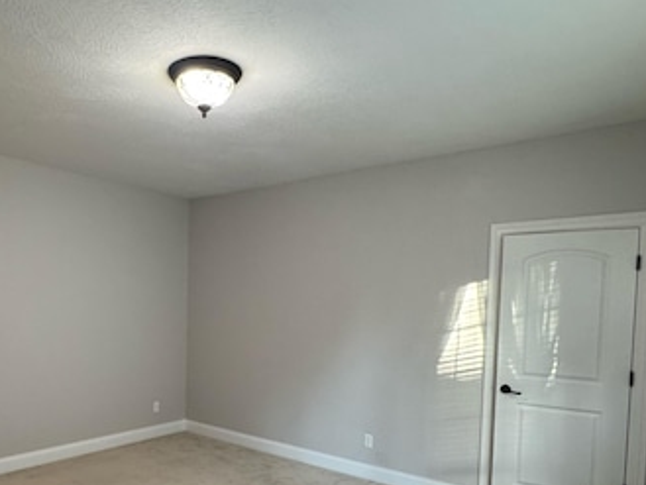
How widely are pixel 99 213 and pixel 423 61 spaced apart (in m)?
3.35

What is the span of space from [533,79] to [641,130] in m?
1.17

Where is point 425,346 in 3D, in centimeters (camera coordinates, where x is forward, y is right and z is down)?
(443, 78, 86)

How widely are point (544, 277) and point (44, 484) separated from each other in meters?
4.03

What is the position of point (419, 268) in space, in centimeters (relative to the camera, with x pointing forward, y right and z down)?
(454, 72, 24)

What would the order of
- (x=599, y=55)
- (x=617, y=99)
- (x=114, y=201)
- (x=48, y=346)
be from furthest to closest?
(x=114, y=201) > (x=48, y=346) > (x=617, y=99) > (x=599, y=55)

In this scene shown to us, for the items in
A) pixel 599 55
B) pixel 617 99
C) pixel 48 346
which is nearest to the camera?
pixel 599 55

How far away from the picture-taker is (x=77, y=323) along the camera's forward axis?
460 centimetres

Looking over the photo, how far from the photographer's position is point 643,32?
274 cm

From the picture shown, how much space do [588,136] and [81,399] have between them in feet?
14.8

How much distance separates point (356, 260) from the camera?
190 inches

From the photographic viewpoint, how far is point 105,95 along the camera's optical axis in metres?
3.02

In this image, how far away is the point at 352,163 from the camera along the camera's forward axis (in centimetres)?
471

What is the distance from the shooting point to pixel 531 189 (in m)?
4.21

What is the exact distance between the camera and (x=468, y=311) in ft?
14.1

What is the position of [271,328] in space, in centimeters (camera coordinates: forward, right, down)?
(521, -53, 87)

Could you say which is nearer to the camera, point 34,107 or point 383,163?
point 34,107

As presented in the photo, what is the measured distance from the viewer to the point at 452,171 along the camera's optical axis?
4496 mm

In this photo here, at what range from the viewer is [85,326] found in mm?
4668

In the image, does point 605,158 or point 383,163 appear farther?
point 383,163

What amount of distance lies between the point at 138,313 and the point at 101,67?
3.13 m

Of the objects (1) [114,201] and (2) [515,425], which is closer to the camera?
(2) [515,425]

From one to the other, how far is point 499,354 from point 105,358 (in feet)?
11.4
